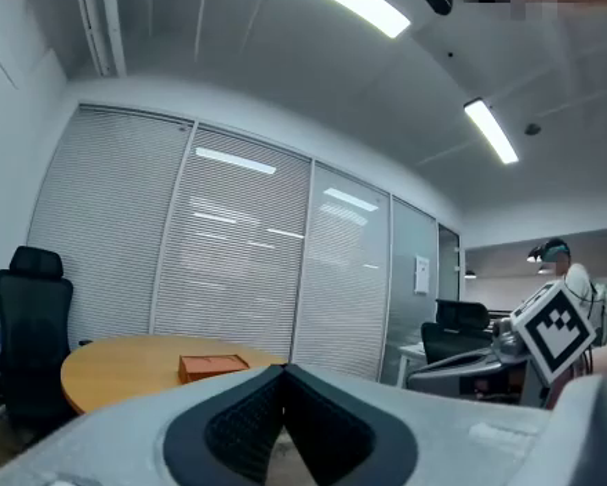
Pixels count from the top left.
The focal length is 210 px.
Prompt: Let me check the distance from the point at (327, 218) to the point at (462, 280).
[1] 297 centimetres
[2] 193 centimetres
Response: 1

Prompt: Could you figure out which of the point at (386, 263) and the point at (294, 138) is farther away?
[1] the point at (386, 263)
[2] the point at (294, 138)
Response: 1

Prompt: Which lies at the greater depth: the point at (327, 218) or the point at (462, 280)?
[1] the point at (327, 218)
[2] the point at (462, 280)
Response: 2

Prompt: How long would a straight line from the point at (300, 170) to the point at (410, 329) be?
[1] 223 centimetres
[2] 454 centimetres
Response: 1

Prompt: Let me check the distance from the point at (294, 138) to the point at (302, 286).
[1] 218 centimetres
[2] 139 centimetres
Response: 2

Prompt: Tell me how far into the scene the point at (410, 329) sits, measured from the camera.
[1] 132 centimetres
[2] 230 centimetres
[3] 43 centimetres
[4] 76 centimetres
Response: 2

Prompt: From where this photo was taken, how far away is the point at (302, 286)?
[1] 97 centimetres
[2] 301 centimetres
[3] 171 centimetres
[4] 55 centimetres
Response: 3

